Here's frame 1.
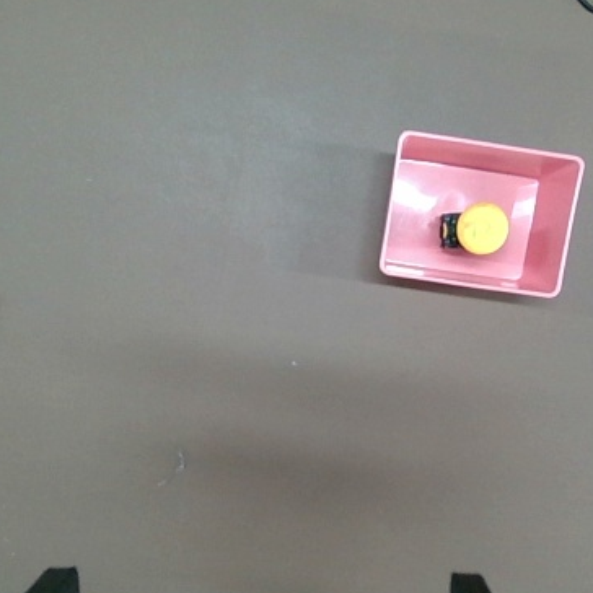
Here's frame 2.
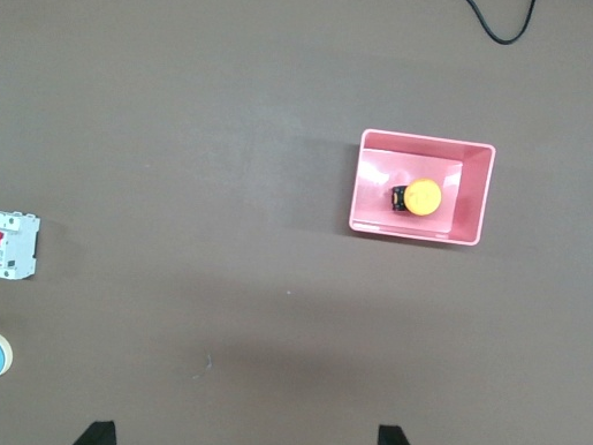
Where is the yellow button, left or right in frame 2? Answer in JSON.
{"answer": "right"}

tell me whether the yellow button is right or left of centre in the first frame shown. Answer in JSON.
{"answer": "right"}

